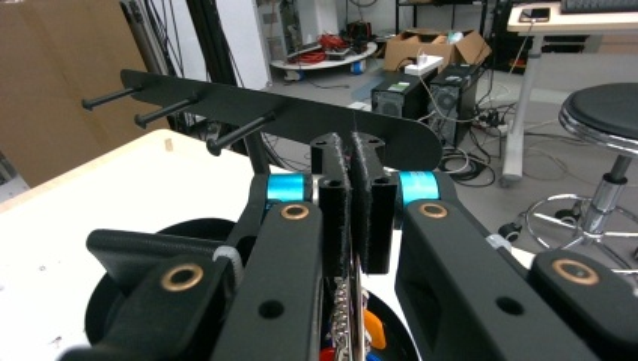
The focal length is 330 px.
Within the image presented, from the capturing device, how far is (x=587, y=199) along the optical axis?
3.619ft

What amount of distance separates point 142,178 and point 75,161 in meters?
1.47

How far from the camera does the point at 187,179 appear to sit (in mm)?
486

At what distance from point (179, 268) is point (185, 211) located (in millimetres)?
388

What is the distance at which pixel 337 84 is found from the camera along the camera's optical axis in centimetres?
260.6

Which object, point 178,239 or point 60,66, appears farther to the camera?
point 60,66

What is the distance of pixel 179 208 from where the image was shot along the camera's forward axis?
0.43 meters

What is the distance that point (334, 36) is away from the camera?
279.7 cm

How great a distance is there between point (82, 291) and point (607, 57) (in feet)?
5.51

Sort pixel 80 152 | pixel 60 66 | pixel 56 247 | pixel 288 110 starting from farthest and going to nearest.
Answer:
1. pixel 80 152
2. pixel 60 66
3. pixel 56 247
4. pixel 288 110

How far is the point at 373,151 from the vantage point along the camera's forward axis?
0.10 m

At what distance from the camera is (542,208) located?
1.23m

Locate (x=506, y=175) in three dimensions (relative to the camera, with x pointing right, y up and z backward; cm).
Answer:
(77.2, 1.9, -134.1)

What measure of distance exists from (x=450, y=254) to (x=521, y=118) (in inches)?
67.10

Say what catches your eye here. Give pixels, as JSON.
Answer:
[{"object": "beaded chain", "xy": [343, 316]}]

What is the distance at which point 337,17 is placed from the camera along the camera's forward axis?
300.9 cm

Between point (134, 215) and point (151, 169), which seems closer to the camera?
point (134, 215)

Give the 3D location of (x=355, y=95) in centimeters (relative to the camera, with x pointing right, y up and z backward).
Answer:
(26.8, 61.0, -236.7)
